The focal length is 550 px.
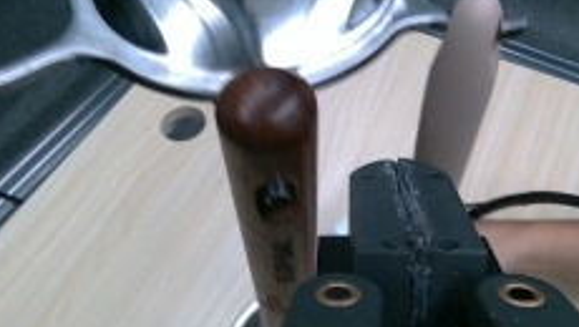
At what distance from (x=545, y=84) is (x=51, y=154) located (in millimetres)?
1243

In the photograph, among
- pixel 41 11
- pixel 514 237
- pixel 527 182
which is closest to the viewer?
pixel 514 237

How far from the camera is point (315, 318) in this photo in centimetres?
6.8

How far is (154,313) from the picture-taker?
0.501 m

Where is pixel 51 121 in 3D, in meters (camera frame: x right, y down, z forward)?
(-0.628, -0.110, 1.530)

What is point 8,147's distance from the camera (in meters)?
1.487

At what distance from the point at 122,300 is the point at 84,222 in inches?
3.82

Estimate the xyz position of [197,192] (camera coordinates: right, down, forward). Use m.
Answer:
(-0.092, 0.030, 0.571)

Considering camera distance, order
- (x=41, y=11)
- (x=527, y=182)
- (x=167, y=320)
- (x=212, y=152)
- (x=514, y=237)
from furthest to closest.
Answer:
(x=41, y=11) > (x=212, y=152) > (x=527, y=182) > (x=167, y=320) > (x=514, y=237)

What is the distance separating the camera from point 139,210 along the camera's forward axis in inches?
22.18

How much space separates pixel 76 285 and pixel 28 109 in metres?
1.179

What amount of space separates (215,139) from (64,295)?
21.1 cm

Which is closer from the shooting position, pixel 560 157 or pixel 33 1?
pixel 560 157

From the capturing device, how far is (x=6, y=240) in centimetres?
55.6

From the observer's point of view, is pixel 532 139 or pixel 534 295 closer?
pixel 534 295

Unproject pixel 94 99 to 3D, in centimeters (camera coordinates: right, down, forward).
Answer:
(-52.8, -17.5, 156.2)

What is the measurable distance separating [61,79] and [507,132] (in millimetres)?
1369

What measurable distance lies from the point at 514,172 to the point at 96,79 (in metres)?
1.330

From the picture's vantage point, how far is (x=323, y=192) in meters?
0.560

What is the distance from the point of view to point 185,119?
62.9 centimetres

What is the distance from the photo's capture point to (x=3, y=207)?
1387 millimetres

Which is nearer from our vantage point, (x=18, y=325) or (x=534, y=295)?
(x=534, y=295)

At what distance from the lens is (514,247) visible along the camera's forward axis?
0.423m
